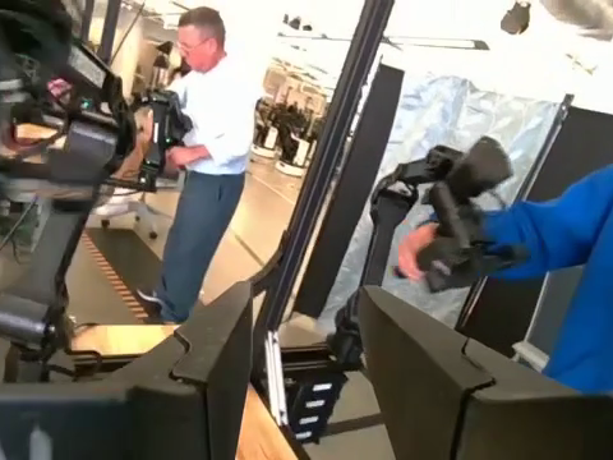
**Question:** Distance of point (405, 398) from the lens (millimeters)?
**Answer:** 80 mm

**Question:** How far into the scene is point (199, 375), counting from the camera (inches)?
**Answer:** 2.4 in

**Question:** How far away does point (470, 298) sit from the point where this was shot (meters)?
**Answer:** 2.445 m

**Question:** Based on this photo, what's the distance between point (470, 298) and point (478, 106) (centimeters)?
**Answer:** 108.6 cm

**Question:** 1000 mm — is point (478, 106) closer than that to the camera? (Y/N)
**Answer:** N

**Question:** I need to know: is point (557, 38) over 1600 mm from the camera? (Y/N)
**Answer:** Y

